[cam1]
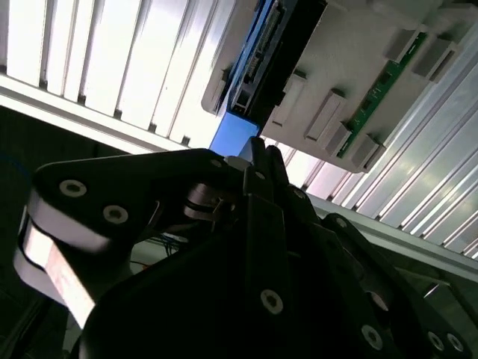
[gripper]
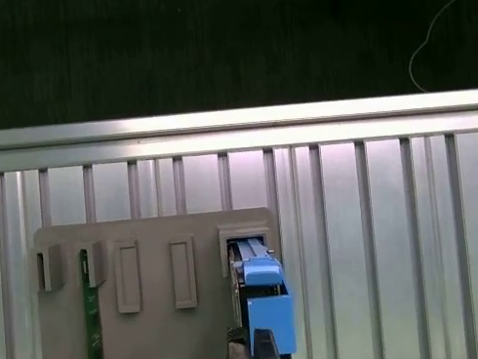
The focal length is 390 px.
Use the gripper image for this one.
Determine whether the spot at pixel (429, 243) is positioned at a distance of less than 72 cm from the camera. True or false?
true
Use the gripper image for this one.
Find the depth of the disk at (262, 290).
18.9 cm
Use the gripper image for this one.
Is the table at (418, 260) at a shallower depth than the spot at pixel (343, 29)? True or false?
true
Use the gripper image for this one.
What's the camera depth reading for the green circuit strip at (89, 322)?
30.1 cm
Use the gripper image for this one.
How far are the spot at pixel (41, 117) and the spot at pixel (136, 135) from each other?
92.0 cm
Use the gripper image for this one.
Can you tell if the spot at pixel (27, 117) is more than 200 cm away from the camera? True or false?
false
